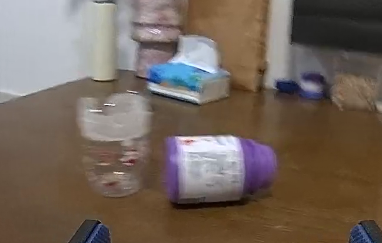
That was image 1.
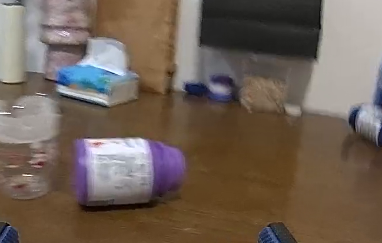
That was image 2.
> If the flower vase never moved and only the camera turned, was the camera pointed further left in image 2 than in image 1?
no
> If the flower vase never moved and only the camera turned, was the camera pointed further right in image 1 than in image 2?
no
